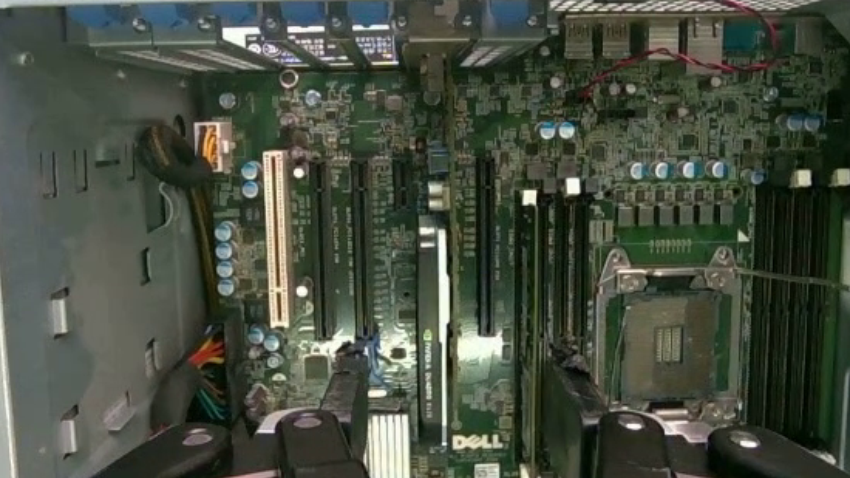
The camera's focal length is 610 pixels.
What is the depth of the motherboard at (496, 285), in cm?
31.2
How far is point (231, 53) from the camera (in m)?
0.225
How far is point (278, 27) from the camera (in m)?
0.190
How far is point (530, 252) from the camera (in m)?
0.289
